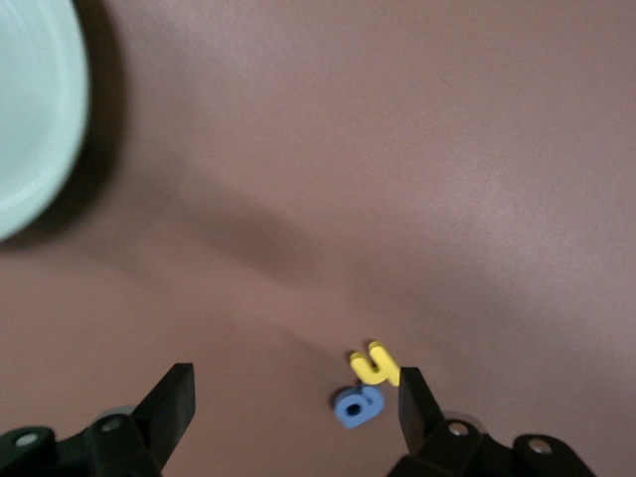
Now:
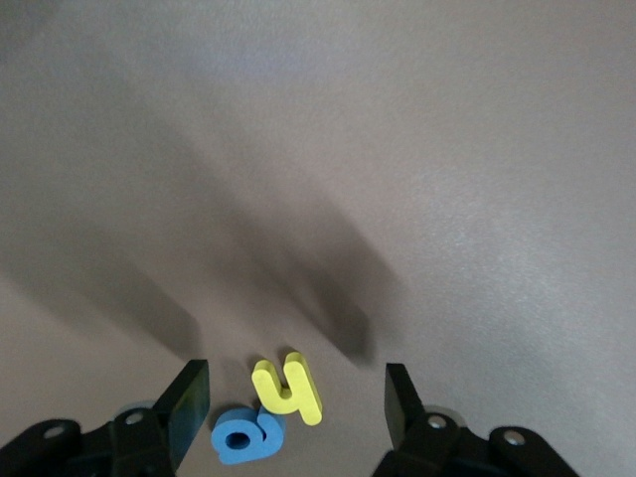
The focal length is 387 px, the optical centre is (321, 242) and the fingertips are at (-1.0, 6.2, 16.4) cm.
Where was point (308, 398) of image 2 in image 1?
[391, 368]
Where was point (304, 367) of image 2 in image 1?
[382, 349]
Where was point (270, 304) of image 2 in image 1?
[350, 314]
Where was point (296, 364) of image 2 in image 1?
[377, 348]
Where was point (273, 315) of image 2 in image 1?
[352, 318]
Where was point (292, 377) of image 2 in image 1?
[377, 357]
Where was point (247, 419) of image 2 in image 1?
[356, 394]
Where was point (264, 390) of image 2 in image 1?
[362, 371]
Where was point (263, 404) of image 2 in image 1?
[363, 381]
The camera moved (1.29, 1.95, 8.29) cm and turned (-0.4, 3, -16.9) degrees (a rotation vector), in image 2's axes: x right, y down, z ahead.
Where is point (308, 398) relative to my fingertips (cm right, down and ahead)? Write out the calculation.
In image 1: (391, 368)
Lens distortion: small
With the camera's turn undone = (391, 368) rotated by (0.4, -3, 16.9) degrees = (332, 376)
Parallax in x = 332 − 308 = 24 px
Pixels from centre = 332 − 321 = 11 px
Depth = (focal length × move right − pixels from centre × move ahead) / parallax = (387 × 1.29 − 11 × 8.29) / 24 = (499.23 − 91.19) / 24 = 408.04 / 24 = 17.0 cm
Right of the camera = (x − centre x) × depth / focal length = (308 − 321) × 17.0 / 387 = -0.6 cm
Down from the camera = (y − centre y) × depth / focal length = (398 − 242) × 17.0 / 387 = 6.9 cm
From the fingertips = (right, down, depth) − fingertips = (-0.6, 6.9, 17.0) − (-1.0, 6.2, 16.4) = (0.4, 0.7, 0.6) cm
Is that point where the fingertips would close? maybe
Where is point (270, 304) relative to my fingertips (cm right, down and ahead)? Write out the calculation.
In image 1: (350, 314)
Lens distortion: small
With the camera's turn undone = (350, 314) rotated by (0.4, -3, 16.9) degrees = (308, 314)
Parallax in x = 308 − 270 = 38 px
Pixels from centre = 308 − 321 = -13 px
Depth = (focal length × move right − pixels from centre × move ahead) / parallax = (387 × 1.29 − (-13) × 8.29) / 38 = (499.23 − (-107.77)) / 38 = 607 / 38 = 16.0 cm
Right of the camera = (x − centre x) × depth / focal length = (270 − 321) × 16.0 / 387 = -2.1 cm
Down from the camera = (y − centre y) × depth / focal length = (304 − 242) × 16.0 / 387 = 2.6 cm
From the fingertips = (right, down, depth) − fingertips = (-2.1, 2.6, 16.0) − (-1.0, 6.2, 16.4) = (-1.1, -3.6, -0.4) cm
Is that point where the fingertips would close? no
